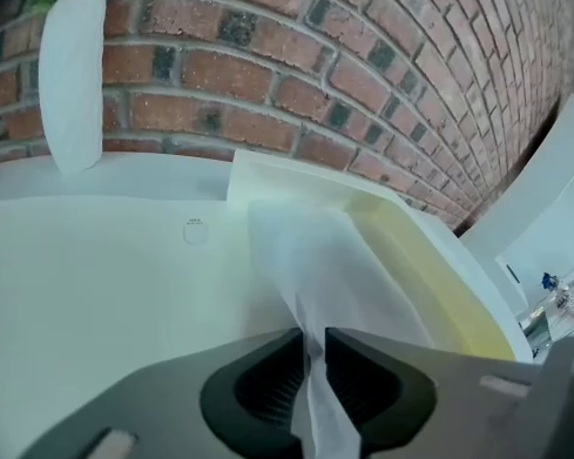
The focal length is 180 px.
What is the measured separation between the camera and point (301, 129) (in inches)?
9.97

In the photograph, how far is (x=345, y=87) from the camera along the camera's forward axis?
0.704ft

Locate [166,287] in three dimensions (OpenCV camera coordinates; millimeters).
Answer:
(-80, 36, 104)

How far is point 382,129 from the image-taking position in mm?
277

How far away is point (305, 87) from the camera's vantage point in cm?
20.8

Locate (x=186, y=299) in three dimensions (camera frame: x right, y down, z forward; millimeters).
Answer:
(-65, 43, 102)

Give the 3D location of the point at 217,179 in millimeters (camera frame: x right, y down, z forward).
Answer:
(-85, -62, 212)

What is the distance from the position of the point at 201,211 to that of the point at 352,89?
0.265 m

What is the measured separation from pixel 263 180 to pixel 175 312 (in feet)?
0.422

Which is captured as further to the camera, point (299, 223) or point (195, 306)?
point (299, 223)

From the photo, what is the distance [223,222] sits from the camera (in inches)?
6.21

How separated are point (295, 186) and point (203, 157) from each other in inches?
6.25

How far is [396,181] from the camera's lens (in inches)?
15.23

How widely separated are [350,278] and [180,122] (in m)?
0.273

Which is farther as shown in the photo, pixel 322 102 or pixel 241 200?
pixel 322 102

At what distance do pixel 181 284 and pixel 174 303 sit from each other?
0.014 m

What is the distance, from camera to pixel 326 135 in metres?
0.269

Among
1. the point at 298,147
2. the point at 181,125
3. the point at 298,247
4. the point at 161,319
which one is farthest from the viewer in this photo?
the point at 298,147

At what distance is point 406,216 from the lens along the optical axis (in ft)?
0.587

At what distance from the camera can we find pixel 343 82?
0.209 metres

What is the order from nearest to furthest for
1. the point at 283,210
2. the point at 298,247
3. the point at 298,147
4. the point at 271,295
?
the point at 271,295 → the point at 298,247 → the point at 283,210 → the point at 298,147

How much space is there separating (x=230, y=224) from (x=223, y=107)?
0.534 ft

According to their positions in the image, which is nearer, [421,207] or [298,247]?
[298,247]
